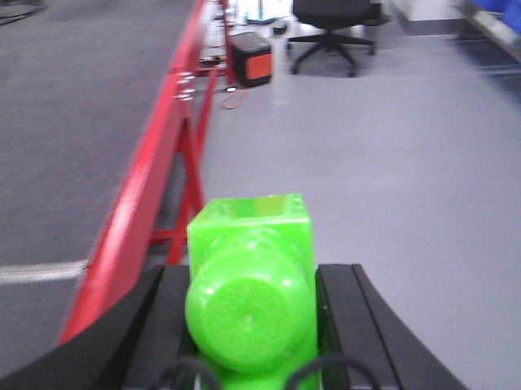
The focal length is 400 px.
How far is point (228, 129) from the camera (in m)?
2.242
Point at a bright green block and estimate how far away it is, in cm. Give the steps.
Position in the image: (252, 301)
Endpoints: (188, 295), (314, 291)
Size in pixels = √((314 − 188)² + (295 − 291)²) = 126 px
Real size ≈ 3.0 cm
Distance from the camera = focal length × real size ÷ size in pixels = 400 × 3.0 ÷ 126 = 9.5 cm
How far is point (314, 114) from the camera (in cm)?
229.3
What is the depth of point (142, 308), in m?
0.096
